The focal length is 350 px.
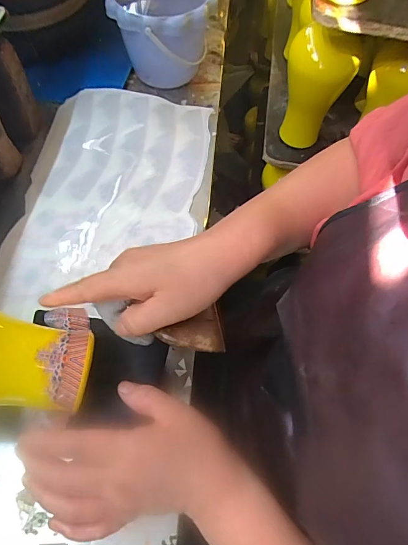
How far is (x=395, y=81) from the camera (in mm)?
546

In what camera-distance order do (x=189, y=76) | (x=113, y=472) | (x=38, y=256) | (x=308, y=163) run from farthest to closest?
(x=189, y=76) → (x=38, y=256) → (x=308, y=163) → (x=113, y=472)

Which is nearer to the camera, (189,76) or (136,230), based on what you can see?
(136,230)

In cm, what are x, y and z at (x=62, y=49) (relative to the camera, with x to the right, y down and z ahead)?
(-23.7, -36.4, 61.8)

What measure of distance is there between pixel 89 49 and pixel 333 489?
2.424 ft

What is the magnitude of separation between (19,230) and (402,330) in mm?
445

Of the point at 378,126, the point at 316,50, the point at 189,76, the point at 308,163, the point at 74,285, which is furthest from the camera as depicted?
the point at 189,76

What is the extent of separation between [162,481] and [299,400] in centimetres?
11.8

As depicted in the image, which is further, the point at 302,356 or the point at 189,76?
the point at 189,76

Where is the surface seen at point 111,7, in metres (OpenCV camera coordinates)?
(-0.133, -0.371, 0.535)

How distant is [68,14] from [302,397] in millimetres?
668

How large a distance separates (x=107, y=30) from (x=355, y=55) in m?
0.420

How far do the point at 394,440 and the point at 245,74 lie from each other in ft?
3.172

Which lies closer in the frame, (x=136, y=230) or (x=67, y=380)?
(x=67, y=380)

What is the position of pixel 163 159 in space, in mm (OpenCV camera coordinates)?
(-61, -159, 532)

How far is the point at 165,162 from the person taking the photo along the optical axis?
1.736 ft

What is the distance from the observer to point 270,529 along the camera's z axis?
0.239 meters

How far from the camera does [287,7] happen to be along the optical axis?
3.176ft

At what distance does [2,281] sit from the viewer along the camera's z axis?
0.415 m

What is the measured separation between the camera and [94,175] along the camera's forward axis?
51.1 centimetres

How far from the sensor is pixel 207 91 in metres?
0.630

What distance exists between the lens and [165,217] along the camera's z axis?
0.470 meters

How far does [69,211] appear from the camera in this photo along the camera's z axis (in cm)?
47.3
